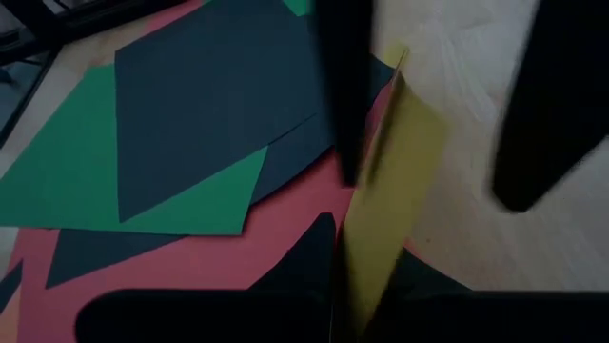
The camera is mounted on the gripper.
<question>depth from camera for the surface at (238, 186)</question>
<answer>0.240m</answer>
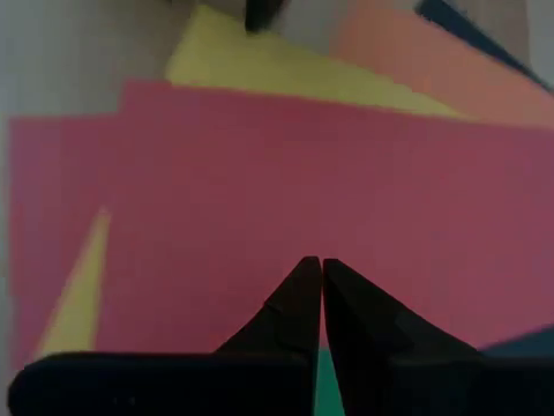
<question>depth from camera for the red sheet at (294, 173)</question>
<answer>0.150m</answer>
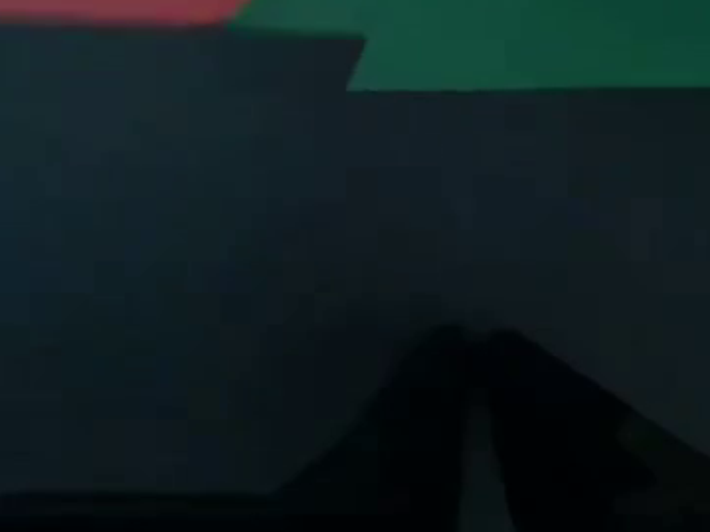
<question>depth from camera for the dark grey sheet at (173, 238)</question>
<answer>0.112m</answer>
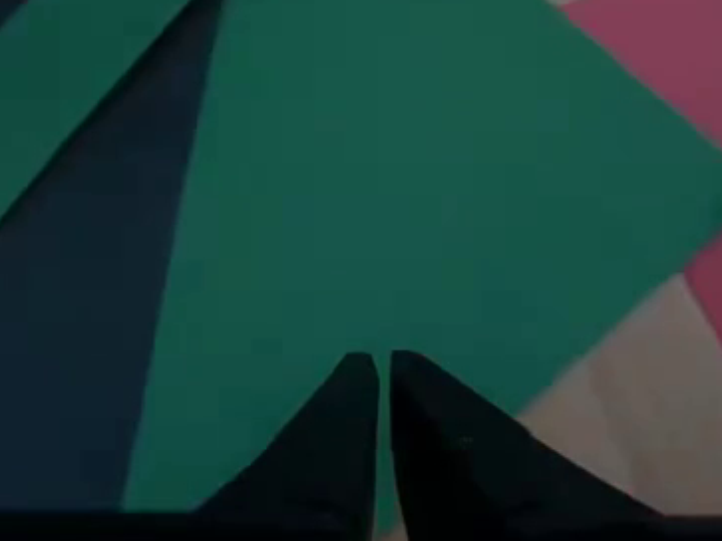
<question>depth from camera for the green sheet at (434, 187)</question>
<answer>0.141m</answer>
